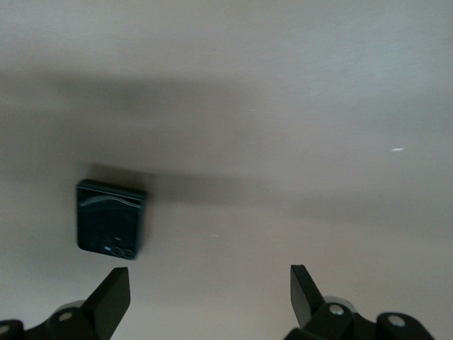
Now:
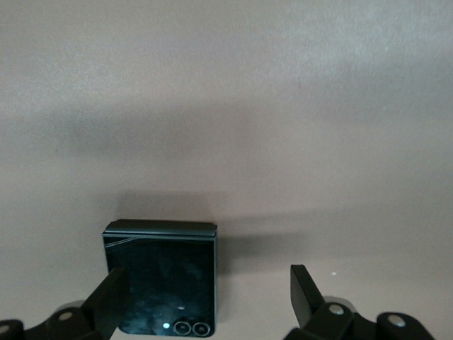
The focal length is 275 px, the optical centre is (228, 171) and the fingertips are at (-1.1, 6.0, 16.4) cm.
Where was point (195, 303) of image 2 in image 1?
[126, 237]
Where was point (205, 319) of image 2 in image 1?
[131, 248]
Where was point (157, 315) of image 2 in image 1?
[102, 241]
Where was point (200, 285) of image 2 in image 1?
[131, 226]
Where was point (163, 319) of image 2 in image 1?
[105, 244]
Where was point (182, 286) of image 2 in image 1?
[120, 225]
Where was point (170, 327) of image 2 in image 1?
[109, 249]
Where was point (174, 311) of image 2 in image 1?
[113, 240]
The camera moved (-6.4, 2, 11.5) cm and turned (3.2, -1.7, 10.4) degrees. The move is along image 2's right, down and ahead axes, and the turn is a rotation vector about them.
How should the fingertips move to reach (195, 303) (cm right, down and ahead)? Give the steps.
In image 1: (126, 237)
Lens distortion: small
Corrected for the turn = (126, 237) rotated by (-3.2, 1.7, -10.4) degrees = (149, 270)
Shift in x = 149 - 195 = -46 px
Pixels from centre = 149 - 228 = -79 px
Depth = (focal length * move right - pixels from centre * move ahead) / shift = (275 * (-6.4) - (-79) * 11.5) / (-46) = (-1760 - (-908.5)) / (-46) = -851.5 / (-46) = 18.5 cm
Right of the camera = (x - centre x) * depth / focal length = (195 - 228) * 18.5 / 275 = -2.2 cm
Down from the camera = (y - centre y) * depth / focal length = (303 - 171) * 18.5 / 275 = 8.9 cm
Offset = (right, down, depth) - fingertips = (-2.2, 8.9, 18.5) - (-1.1, 6.0, 16.4) = (-1.1, 2.9, 2.1) cm
Between the fingers? no
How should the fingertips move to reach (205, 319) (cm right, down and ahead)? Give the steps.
In image 1: (131, 248)
Lens distortion: small
Corrected for the turn = (131, 248) rotated by (-3.2, 1.7, -10.4) degrees = (155, 280)
Shift in x = 155 - 205 = -50 px
Pixels from centre = 155 - 228 = -73 px
Depth = (focal length * move right - pixels from centre * move ahead) / shift = (275 * (-6.4) - (-73) * 11.5) / (-50) = (-1760 - (-839.5)) / (-50) = -920.5 / (-50) = 18.4 cm
Right of the camera = (x - centre x) * depth / focal length = (205 - 228) * 18.4 / 275 = -1.5 cm
Down from the camera = (y - centre y) * depth / focal length = (319 - 171) * 18.4 / 275 = 9.9 cm
Offset = (right, down, depth) - fingertips = (-1.5, 9.9, 18.4) - (-1.1, 6.0, 16.4) = (-0.4, 3.9, 2.0) cm
Between the fingers? no
